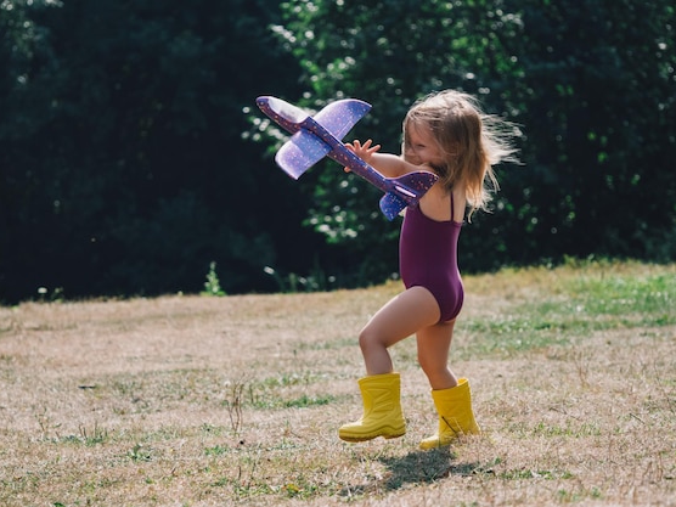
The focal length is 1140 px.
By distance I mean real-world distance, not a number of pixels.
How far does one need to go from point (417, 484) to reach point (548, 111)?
1480cm

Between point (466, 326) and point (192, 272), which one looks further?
point (192, 272)

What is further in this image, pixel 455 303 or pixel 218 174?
pixel 218 174

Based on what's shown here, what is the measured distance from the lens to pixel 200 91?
1058 inches

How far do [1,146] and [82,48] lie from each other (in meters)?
2.89

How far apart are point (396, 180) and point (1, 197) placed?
21.8 metres

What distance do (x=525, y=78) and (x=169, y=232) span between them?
10378 mm

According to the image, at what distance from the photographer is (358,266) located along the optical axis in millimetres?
27193

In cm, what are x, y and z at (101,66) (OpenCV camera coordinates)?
(-544, -430, 2611)

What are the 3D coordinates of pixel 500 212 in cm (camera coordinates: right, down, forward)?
(271, -69, 1904)

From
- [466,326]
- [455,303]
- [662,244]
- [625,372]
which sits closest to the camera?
[455,303]

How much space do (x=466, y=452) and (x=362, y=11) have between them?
1482 centimetres

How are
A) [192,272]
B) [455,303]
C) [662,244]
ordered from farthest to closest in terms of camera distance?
1. [192,272]
2. [662,244]
3. [455,303]

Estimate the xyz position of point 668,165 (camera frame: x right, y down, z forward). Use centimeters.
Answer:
(549, -145, 1895)

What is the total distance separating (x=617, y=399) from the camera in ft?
20.7

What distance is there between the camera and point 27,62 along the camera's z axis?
23.9 metres

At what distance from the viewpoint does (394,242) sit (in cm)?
1951

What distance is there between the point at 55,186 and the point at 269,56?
5.80 meters

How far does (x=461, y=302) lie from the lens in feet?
17.9

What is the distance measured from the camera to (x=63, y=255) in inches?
1034

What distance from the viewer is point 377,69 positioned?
60.6 feet

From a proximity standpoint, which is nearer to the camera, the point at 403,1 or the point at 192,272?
the point at 403,1

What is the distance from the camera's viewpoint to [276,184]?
93.0 feet
